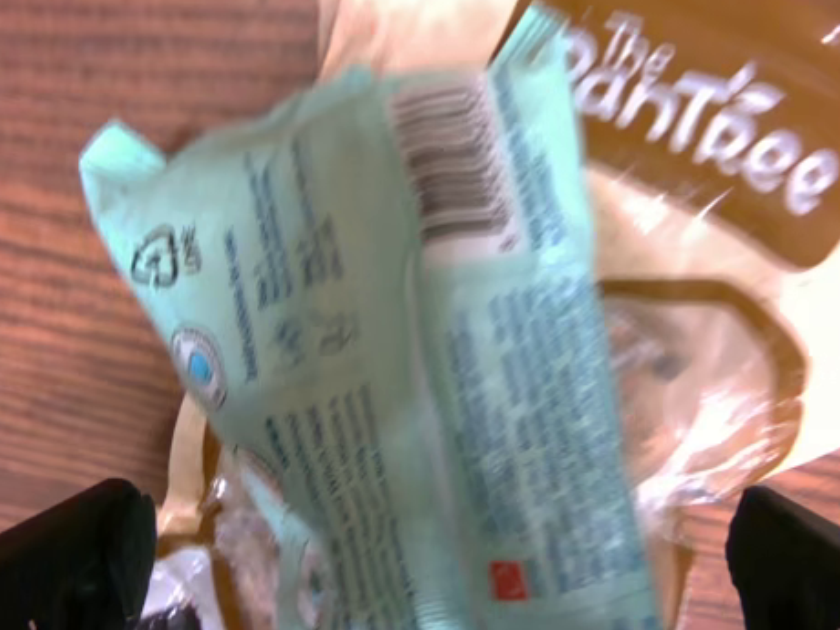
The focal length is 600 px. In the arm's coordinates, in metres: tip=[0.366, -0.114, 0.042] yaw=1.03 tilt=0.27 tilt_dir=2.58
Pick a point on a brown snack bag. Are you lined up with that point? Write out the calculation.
Brown snack bag: pixel (722, 141)
Spot straight below the gripper: (426, 407)
Error right in the image: about 0.065 m
Error up in the image: about 0.063 m
Image right, in the arm's axes = (cos(yaw), sin(yaw)) = (cos(1.03), sin(1.03)) = (0.515, 0.857)
Image up, in the arm's axes = (-sin(yaw), cos(yaw)) = (-0.857, 0.515)
Move = error right * image right + error up * image up = 0.065 * (0.515, 0.857) + 0.063 * (-0.857, 0.515) = (-0.021, 0.088) m
Target = tip + move = (0.366, -0.114) + (-0.021, 0.088) = (0.345, -0.026) m
Distance to move = sqrt((-0.021)^2 + 0.088^2) = 0.090 m
Lined up (within 0.02 m)? 0.090 >= 0.02, so no
